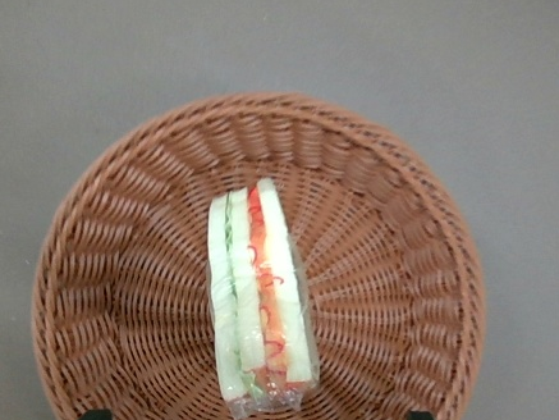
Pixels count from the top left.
If this photo were placed immediately to the right of another photo, would the basket seen at x=399, y=241 be closer to the join than to this photo's outer edge?
Answer:
no
Which way should I slide the crop box to centre the basket seen at x=399, y=241, right or left?
Answer:
right
